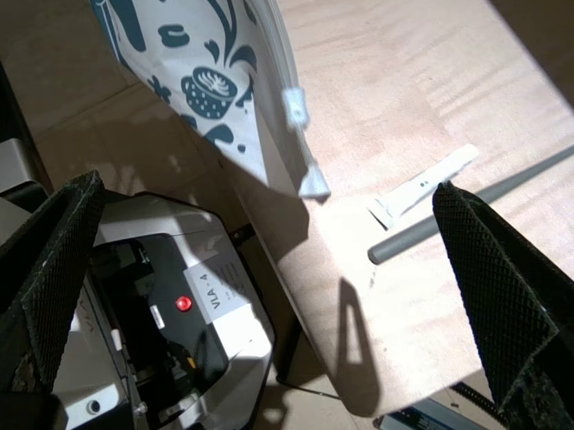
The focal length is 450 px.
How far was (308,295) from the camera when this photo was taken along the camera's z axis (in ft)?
0.923

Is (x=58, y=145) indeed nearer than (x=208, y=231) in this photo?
No

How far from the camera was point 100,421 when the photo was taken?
0.369 meters

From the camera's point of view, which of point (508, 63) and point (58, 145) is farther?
point (58, 145)

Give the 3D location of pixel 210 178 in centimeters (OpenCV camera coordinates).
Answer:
(-19.2, -9.0, 109.1)

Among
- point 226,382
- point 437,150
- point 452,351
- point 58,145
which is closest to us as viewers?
point 452,351

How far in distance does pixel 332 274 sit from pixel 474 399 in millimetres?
829

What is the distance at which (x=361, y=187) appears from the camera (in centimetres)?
28.5

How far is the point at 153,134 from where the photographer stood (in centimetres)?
111.2

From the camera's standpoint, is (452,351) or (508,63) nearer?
(452,351)

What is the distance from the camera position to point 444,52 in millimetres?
311

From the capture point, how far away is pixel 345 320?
270 mm

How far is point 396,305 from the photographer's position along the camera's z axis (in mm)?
269

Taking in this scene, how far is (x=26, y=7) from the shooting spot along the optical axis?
1198 mm

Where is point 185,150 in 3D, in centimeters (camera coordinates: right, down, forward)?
(-26.0, -16.4, 110.6)

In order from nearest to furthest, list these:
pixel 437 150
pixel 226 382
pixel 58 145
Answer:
pixel 437 150 → pixel 226 382 → pixel 58 145

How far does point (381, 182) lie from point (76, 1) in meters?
1.292

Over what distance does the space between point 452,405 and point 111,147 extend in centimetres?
97.4

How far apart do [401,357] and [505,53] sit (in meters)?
0.211

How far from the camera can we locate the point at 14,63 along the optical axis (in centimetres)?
115.5

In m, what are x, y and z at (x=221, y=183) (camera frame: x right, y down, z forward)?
(-0.164, -0.078, 1.093)

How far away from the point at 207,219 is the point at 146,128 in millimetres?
450

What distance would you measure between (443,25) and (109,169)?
37.78 inches
